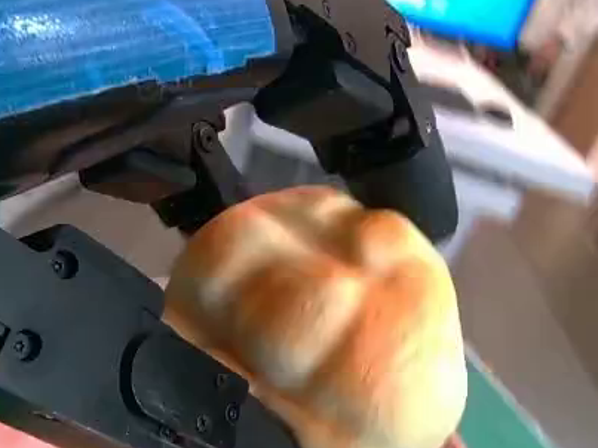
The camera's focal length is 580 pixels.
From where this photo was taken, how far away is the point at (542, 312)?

About 2.20 meters.

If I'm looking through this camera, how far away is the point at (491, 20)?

About 1.18 meters.

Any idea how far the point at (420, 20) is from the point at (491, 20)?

About 0.15 meters.

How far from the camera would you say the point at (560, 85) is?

About 3.49 meters.

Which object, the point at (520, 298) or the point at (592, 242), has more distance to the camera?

The point at (592, 242).

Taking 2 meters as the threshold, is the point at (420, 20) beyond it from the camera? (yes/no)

No.

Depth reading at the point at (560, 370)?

About 1.88 meters.

